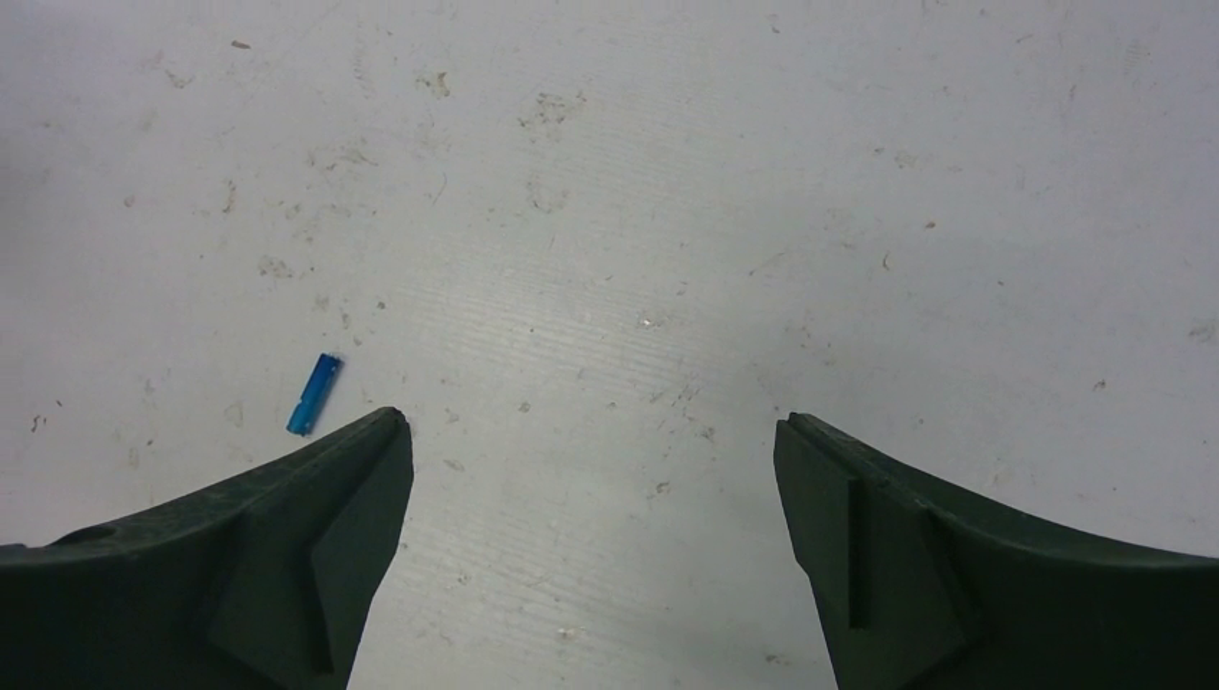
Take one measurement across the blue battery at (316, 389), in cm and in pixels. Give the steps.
Actual size ≈ 4.3 cm
Endpoints: (296, 433), (333, 355)
Apparent size = √((333 - 296)² + (433 - 355)²) = 86 px
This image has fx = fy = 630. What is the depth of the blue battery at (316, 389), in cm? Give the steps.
Distance from the camera = focal length · actual size / apparent size = 630 · 4.3 / 86 = 31.5 cm
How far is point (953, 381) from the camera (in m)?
0.29
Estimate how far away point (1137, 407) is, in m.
0.28
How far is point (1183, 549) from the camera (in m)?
0.27
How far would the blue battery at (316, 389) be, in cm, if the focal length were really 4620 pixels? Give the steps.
Distance from the camera = focal length · actual size / apparent size = 4620 · 4.3 / 86 = 231.0 cm
